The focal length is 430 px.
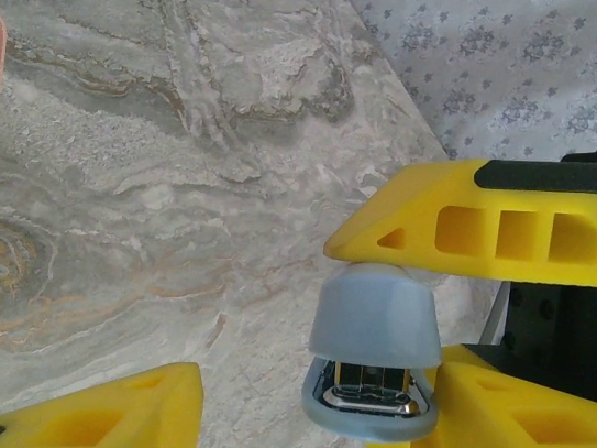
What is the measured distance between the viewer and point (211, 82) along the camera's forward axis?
0.355 meters

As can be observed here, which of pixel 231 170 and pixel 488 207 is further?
pixel 231 170

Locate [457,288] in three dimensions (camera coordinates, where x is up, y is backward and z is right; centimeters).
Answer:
(-7.4, -48.4, 18.1)

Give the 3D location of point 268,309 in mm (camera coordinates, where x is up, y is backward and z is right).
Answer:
(-60, -301, -20)

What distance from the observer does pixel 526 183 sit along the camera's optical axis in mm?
89

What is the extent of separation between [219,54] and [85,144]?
163 millimetres

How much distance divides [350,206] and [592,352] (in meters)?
0.301

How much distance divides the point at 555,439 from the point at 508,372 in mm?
60

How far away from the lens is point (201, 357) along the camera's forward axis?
10.06 inches

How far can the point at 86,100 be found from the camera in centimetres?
27.4

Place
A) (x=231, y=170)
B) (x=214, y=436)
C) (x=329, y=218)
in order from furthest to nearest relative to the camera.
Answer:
(x=329, y=218) → (x=231, y=170) → (x=214, y=436)

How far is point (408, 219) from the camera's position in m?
0.094

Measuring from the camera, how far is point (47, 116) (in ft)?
0.831

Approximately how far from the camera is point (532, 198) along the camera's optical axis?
8.9 centimetres

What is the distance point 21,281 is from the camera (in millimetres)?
212

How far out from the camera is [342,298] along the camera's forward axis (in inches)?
3.40

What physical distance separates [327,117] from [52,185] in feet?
0.920

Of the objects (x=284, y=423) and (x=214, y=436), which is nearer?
(x=214, y=436)

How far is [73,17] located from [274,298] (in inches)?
9.27

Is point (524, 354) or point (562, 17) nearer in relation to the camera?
point (524, 354)

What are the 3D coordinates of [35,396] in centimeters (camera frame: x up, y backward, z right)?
(-7.8, -19.7, -11.9)

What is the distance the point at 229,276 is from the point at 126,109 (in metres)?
0.131

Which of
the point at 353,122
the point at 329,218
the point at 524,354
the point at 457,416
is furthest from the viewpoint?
the point at 353,122
